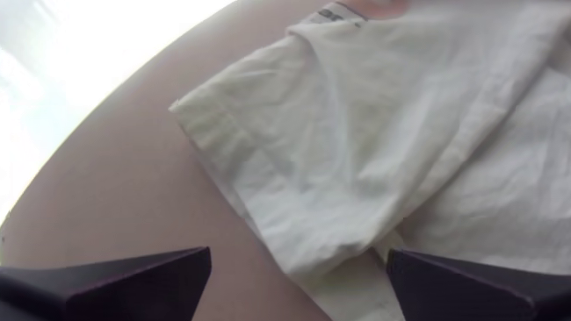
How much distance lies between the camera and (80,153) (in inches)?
10.66

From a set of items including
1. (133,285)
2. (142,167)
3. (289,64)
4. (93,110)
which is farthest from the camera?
(93,110)

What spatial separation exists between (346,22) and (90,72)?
1.160ft

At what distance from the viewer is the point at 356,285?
0.527 feet

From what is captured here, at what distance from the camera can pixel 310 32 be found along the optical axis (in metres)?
0.192

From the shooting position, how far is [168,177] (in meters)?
0.226

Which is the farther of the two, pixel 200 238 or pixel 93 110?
pixel 93 110

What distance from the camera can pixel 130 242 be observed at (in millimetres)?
209

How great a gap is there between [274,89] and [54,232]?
26.0cm

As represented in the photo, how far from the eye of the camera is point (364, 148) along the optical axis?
0.164 metres

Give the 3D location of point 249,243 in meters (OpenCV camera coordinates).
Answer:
(-0.023, 0.053, 0.187)

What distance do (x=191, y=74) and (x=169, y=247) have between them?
0.161 meters

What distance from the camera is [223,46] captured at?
28.0 centimetres

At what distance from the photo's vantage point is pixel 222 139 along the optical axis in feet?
0.619

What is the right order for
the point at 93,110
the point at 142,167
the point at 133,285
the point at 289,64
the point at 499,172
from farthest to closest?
the point at 93,110, the point at 142,167, the point at 289,64, the point at 499,172, the point at 133,285

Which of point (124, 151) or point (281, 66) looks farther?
point (124, 151)

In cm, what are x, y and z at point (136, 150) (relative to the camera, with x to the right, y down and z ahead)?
(-13.3, -1.1, 24.8)

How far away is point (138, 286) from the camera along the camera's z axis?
2.45 inches

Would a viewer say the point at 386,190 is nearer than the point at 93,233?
Yes

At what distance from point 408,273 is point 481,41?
0.638 feet

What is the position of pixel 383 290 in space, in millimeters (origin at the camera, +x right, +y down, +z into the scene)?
(56, 74, 156)

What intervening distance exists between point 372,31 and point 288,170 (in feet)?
0.385

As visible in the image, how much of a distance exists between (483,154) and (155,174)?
0.771ft
